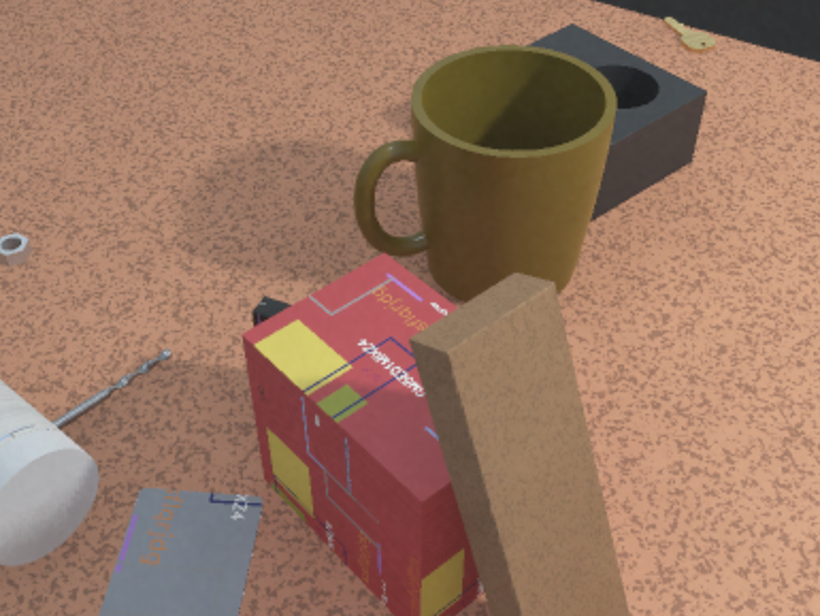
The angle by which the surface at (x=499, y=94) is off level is 87 deg.
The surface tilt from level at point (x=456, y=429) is 89 deg.
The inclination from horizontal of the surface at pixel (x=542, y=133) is 85 deg.
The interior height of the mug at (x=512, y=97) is 9.4 centimetres.
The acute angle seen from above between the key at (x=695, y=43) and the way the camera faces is 24 deg.
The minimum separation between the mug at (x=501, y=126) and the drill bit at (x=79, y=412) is 10.7 centimetres.
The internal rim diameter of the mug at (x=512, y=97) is 8.3 centimetres.
